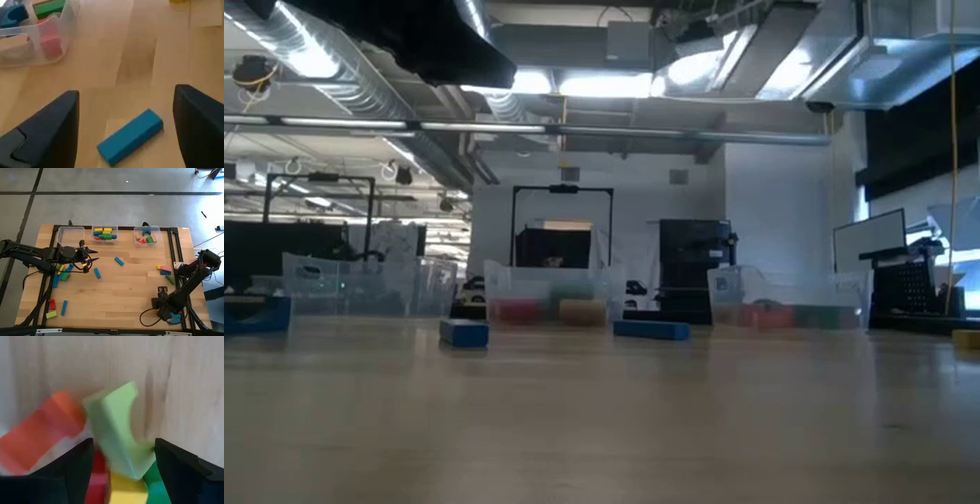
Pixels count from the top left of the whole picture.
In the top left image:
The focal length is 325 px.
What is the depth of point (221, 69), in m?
0.411
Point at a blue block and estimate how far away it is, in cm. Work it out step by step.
Location: (131, 136)
Edges: (103, 157), (158, 116)
Apparent size = sqrt((158 - 103)^2 + (157 - 116)^2) = 69 px
Actual size: about 7.6 cm
Distance from the camera = focal length * actual size / apparent size = 325 * 7.6 / 69 = 35.8 cm
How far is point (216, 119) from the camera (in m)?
0.077
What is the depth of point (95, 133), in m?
0.385
